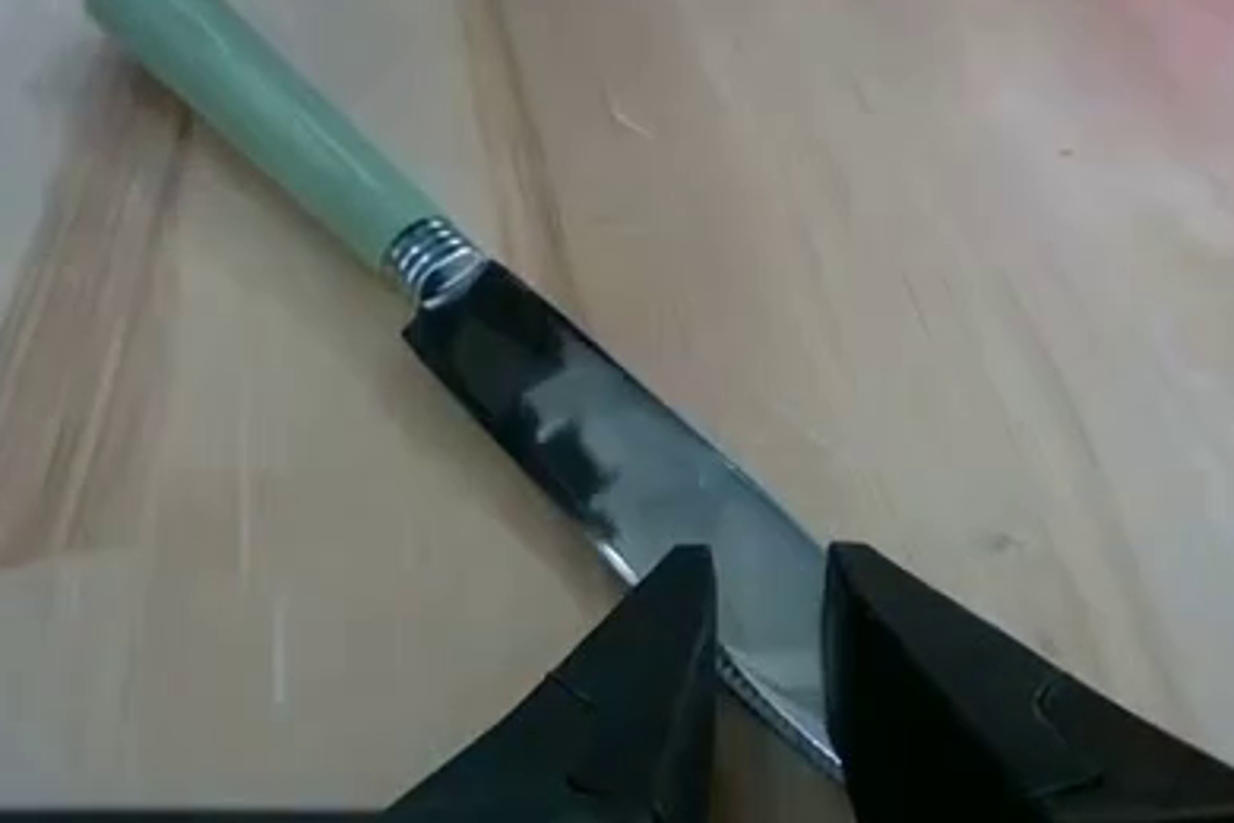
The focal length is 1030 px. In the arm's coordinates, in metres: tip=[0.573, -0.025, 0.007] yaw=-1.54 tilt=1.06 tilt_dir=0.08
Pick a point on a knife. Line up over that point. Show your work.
Knife: pixel (618, 460)
Going straight down, the gripper lands at: (787, 600)
Gap right in the picture: about -0.018 m
Gap up in the picture: about 0.017 m
Picture right, in the arm's axes = (cos(yaw), sin(yaw)) = (cos(-1.54), sin(-1.54)) = (0.031, -1.000)
Picture up, in the arm's axes = (-sin(yaw), cos(yaw)) = (1.000, 0.031)
Move = gap right * picture right + gap up * picture up = -0.018 * (0.031, -1.000) + 0.017 * (1.000, 0.031) = (0.016, 0.019) m
New position = tip + move = (0.573, -0.025) + (0.016, 0.019) = (0.589, -0.006) m
Distance to move = sqrt(0.016^2 + 0.019^2) = 0.025 m
Lined up before the move (within 0.02 m)? 0.025 >= 0.02, so no
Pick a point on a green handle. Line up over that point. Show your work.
Green handle: pixel (153, 4)
Going straight down, the gripper lands at: (787, 600)
Gap right in the picture: about -0.090 m
Gap up in the picture: about 0.091 m
Picture right, in the arm's axes = (cos(yaw), sin(yaw)) = (cos(-1.54), sin(-1.54)) = (0.031, -1.000)
Picture up, in the arm's axes = (-sin(yaw), cos(yaw)) = (1.000, 0.031)
Move = gap right * picture right + gap up * picture up = -0.090 * (0.031, -1.000) + 0.091 * (1.000, 0.031) = (0.088, 0.093) m
New position = tip + move = (0.573, -0.025) + (0.088, 0.093) = (0.661, 0.068) m
Distance to move = sqrt(0.088^2 + 0.093^2) = 0.128 m
Lined up before the move (within 0.02 m)? 0.128 >= 0.02, so no
